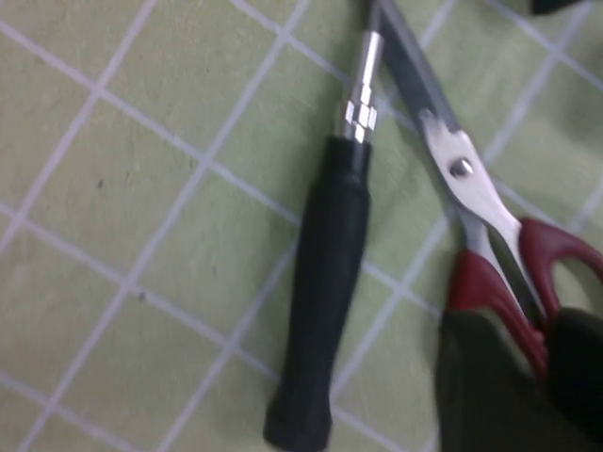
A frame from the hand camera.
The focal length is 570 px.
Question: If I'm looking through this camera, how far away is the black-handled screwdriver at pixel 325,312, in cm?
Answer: 18.5 cm.

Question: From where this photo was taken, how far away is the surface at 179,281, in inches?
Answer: 7.7 in.

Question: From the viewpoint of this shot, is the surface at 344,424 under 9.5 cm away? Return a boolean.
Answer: False

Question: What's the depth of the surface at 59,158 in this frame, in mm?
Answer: 190 mm.

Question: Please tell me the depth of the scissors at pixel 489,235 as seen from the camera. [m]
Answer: 0.194 m.

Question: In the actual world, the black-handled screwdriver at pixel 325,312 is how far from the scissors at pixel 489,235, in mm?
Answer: 62 mm.

